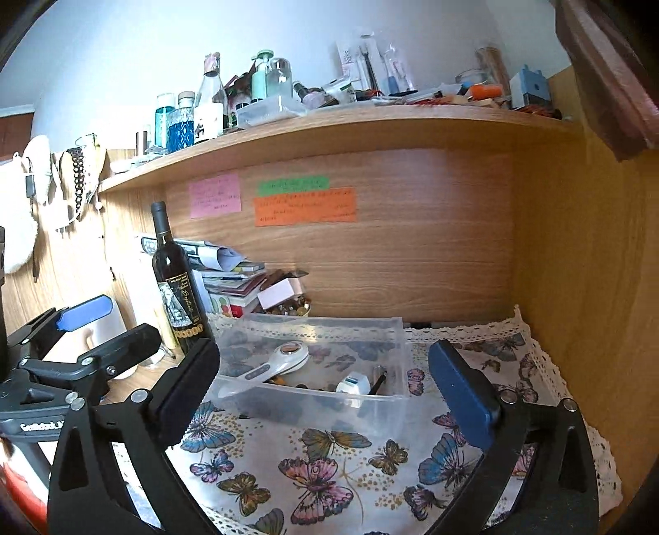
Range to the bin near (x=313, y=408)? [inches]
9.7
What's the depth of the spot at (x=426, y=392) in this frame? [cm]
29.8
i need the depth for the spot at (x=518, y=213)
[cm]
35.5
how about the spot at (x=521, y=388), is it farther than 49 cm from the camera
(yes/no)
no
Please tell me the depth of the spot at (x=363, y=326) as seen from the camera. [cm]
37.4
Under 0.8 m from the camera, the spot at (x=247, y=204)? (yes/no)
yes
